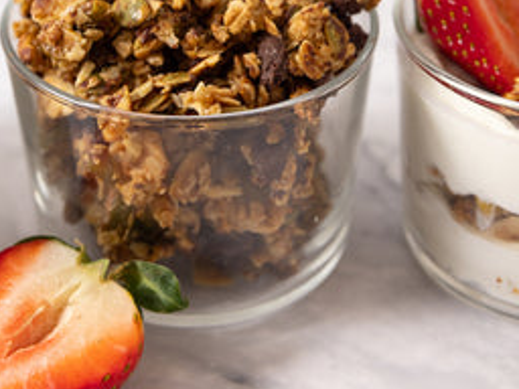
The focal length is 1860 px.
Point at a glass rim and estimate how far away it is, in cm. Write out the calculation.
Location: (191, 118)
Endpoints: (21, 78), (365, 65)
Size in pixels = √((365 - 21)² + (78 - 65)²) = 344 px
Real size ≈ 7.6 cm
Depth = focal length · real size / size in pixels = 1860 · 7.6 / 344 = 41.1 cm
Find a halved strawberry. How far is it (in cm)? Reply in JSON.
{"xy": [43, 337], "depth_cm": 39.4}
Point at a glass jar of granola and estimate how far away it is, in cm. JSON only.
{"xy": [197, 110], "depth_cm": 39.9}
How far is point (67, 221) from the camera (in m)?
0.427
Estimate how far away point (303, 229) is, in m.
0.422
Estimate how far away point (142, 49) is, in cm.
40.7
